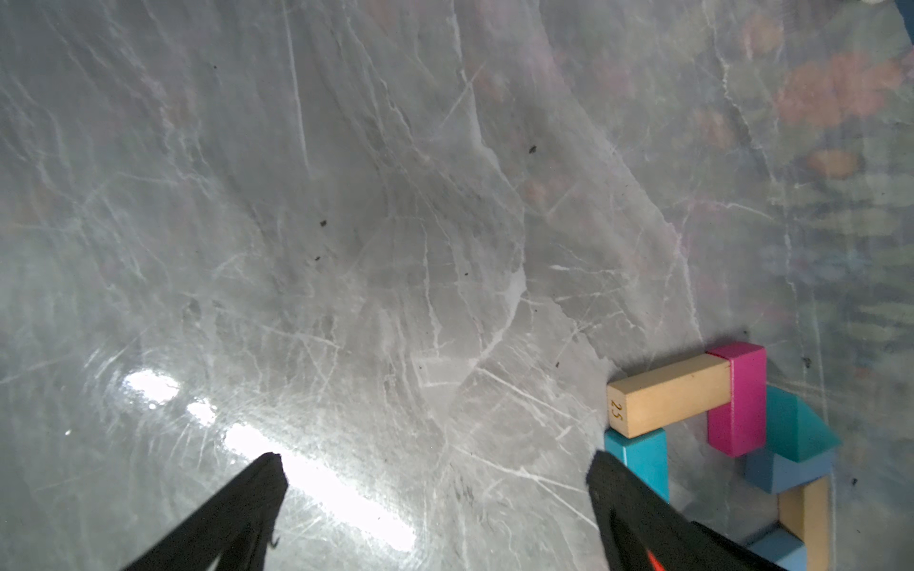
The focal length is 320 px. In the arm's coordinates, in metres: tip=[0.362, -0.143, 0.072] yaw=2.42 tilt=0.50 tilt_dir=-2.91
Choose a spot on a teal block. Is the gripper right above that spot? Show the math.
Teal block: at (801, 437)
Going straight down, the gripper lands at: (408, 391)
Offset right in the image ≈ 0.225 m
Offset up in the image ≈ -0.039 m
Image right, in the arm's axes = (cos(yaw), sin(yaw)) = (cos(2.42), sin(2.42)) = (-0.751, 0.661)
Image up, in the arm's axes = (-sin(yaw), cos(yaw)) = (-0.661, -0.751)
Move = offset right × image right + offset up × image up = 0.225 × (-0.751, 0.661) + (-0.039) × (-0.661, -0.751) = (-0.143, 0.178) m
New position = tip + move = (0.362, -0.143) + (-0.143, 0.178) = (0.219, 0.035) m
Length of the move = √((-0.143)² + 0.178²) = 0.228 m
Lined up (within 0.02 m)? 0.228 ≥ 0.02, so no
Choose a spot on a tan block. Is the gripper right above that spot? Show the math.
Tan block: at (671, 393)
Going straight down, the gripper lands at: (408, 391)
Offset right in the image ≈ 0.144 m
Offset up in the image ≈ -0.012 m
Image right, in the arm's axes = (cos(yaw), sin(yaw)) = (cos(2.42), sin(2.42)) = (-0.751, 0.661)
Image up, in the arm's axes = (-sin(yaw), cos(yaw)) = (-0.661, -0.751)
Move = offset right × image right + offset up × image up = 0.144 × (-0.751, 0.661) + (-0.012) × (-0.661, -0.751) = (-0.100, 0.104) m
New position = tip + move = (0.362, -0.143) + (-0.100, 0.104) = (0.262, -0.039) m
Length of the move = √((-0.100)² + 0.104²) = 0.144 m
Lined up (within 0.02 m)? 0.144 ≥ 0.02, so no
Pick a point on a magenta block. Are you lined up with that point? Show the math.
Magenta block: at (738, 419)
Going straight down, the gripper lands at: (408, 391)
Offset right in the image ≈ 0.196 m
Offset up in the image ≈ -0.032 m
Image right, in the arm's axes = (cos(yaw), sin(yaw)) = (cos(2.42), sin(2.42)) = (-0.751, 0.661)
Image up, in the arm's axes = (-sin(yaw), cos(yaw)) = (-0.661, -0.751)
Move = offset right × image right + offset up × image up = 0.196 × (-0.751, 0.661) + (-0.032) × (-0.661, -0.751) = (-0.126, 0.154) m
New position = tip + move = (0.362, -0.143) + (-0.126, 0.154) = (0.236, 0.011) m
Length of the move = √((-0.126)² + 0.154²) = 0.199 m
Lined up (within 0.02 m)? 0.199 ≥ 0.02, so no
